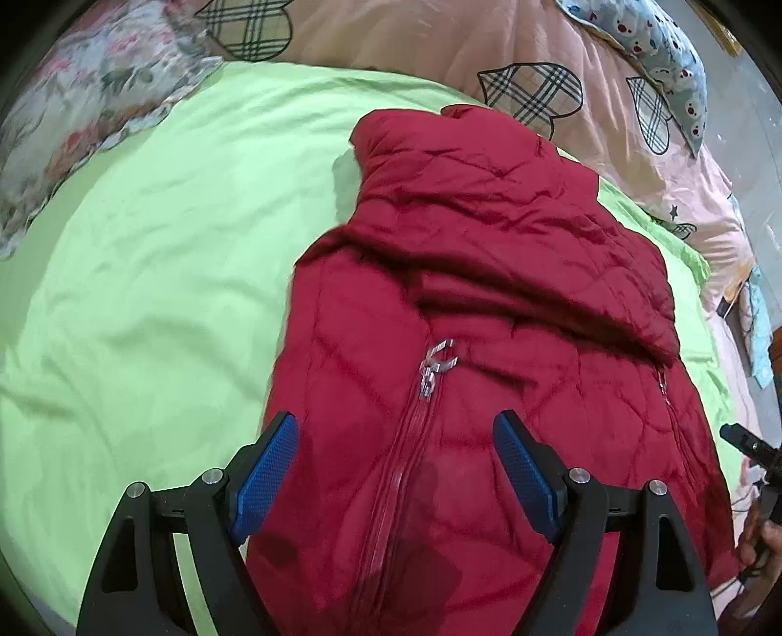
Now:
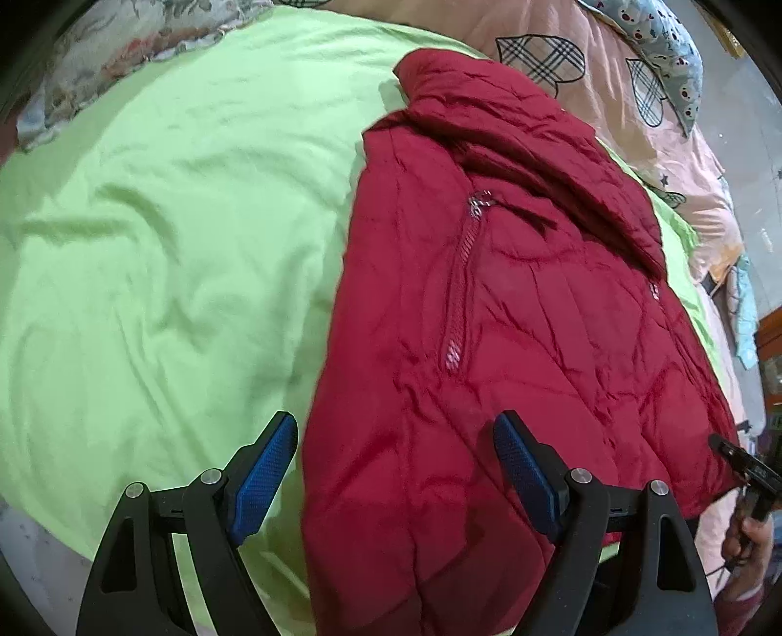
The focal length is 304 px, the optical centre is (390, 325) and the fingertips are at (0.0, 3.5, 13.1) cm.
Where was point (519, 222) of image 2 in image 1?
[487, 384]
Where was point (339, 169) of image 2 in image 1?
[266, 332]
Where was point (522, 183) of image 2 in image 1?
[499, 312]
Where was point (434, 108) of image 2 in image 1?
[380, 219]
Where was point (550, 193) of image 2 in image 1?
[537, 314]
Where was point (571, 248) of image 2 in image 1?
[558, 385]
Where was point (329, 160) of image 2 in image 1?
[256, 315]
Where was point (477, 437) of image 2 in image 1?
out of view
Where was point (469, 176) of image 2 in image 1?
[427, 317]
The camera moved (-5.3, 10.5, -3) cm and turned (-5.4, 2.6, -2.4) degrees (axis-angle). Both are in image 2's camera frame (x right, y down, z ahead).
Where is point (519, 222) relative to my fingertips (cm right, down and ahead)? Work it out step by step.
Same point in image 1: (487, 384)
Lens distortion: too large to triangulate
Estimated depth ≈ 21.5 cm
Right of the camera ≈ 10.2 cm
Down from the camera ≈ -8.1 cm
Offset = (right, down, depth) − fingertips = (10.2, -8.1, 21.5) − (0.0, 3.5, 13.1) = (10.2, -11.6, 8.4) cm
Would closing now pinch that exact spot? no
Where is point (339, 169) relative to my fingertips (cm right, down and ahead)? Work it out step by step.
Same point in image 1: (266, 332)
Lens distortion: too large to triangulate
Estimated depth ≈ 21.9 cm
Right of the camera ≈ -4.1 cm
Down from the camera ≈ -12.6 cm
Offset = (right, down, depth) − fingertips = (-4.1, -12.6, 21.9) − (0.0, 3.5, 13.1) = (-4.1, -16.1, 8.8) cm
Would closing now pinch that exact spot? no
